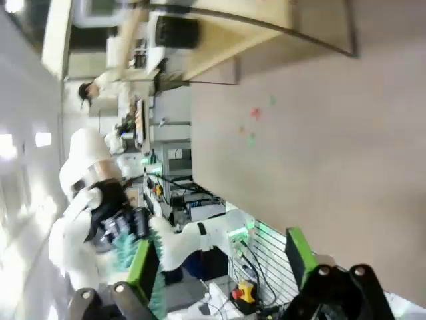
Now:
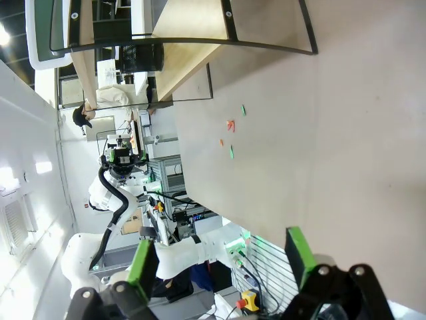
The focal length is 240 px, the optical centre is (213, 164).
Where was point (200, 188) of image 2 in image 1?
[209, 174]
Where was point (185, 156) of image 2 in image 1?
[198, 139]
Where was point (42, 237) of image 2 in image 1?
[35, 212]
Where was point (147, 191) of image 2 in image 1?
[147, 172]
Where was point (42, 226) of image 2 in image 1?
[36, 200]
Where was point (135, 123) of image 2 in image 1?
[143, 103]
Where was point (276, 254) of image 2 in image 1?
[278, 246]
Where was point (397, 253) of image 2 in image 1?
[411, 250]
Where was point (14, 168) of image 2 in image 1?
[14, 137]
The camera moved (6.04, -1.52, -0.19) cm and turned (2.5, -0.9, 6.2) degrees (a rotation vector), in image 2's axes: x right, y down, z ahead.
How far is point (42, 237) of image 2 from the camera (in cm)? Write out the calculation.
Same point in image 1: (35, 212)
Lens distortion: too large to triangulate
Depth ≈ 299.8 cm
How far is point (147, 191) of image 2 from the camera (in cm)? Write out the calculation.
Same point in image 1: (147, 172)
Lens distortion: small
Corrected for the turn = (147, 172) rotated by (-2.5, 0.9, -6.2) degrees = (153, 189)
Shift in x = 153 − 147 = 6 px, too small to triangulate
Depth ≈ 234.1 cm
